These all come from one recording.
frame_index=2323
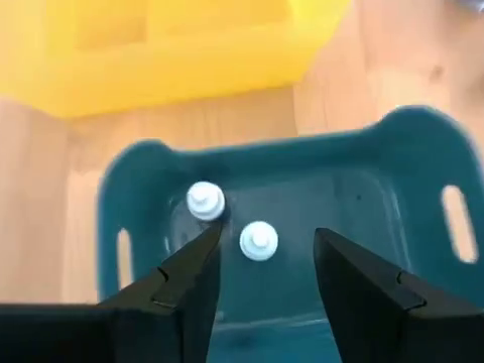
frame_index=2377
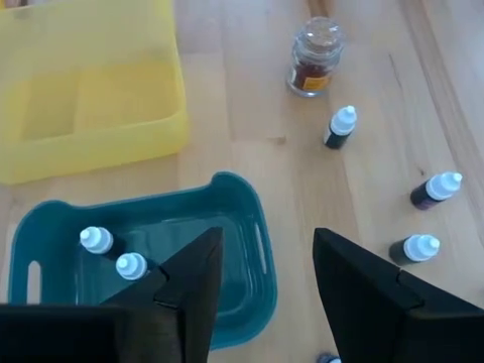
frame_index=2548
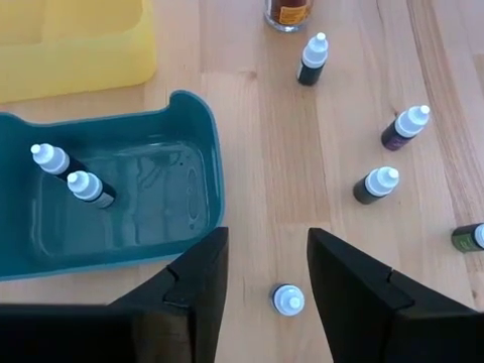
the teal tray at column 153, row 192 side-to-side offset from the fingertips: left 7.3 cm
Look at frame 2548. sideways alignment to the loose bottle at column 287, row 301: right 1.9 cm
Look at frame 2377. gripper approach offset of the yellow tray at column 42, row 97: 21.9 cm
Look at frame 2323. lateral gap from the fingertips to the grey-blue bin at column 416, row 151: right 7.4 cm
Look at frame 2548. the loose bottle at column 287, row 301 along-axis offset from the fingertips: 5.8 cm
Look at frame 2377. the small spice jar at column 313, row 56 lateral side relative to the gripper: right
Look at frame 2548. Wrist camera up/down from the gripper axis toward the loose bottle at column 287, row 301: down
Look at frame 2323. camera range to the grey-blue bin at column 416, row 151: 15.4 cm
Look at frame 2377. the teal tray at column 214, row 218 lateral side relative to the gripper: left
